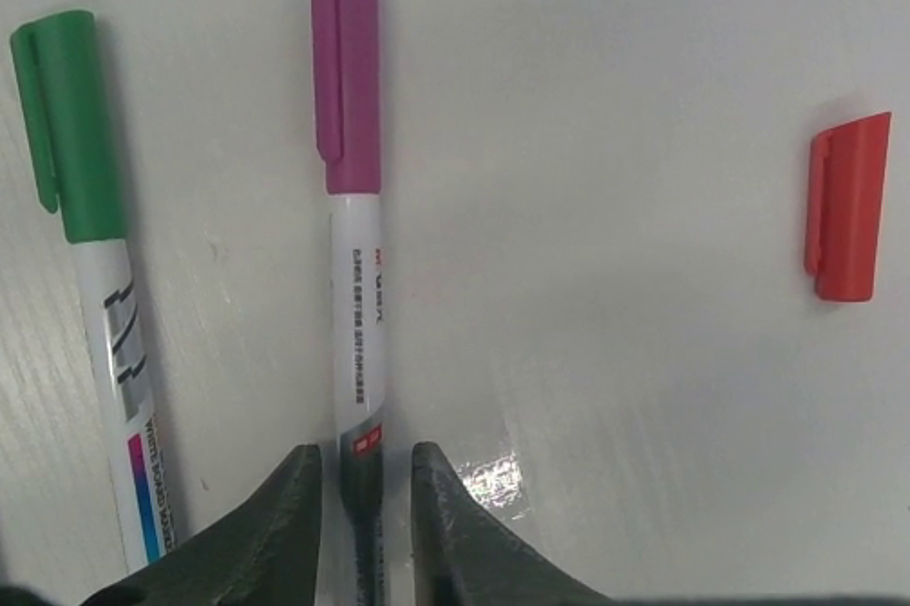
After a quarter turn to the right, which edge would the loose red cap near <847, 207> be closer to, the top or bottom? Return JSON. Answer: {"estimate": "bottom"}
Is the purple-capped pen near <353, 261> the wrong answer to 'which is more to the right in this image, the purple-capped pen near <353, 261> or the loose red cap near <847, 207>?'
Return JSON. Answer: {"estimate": "yes"}
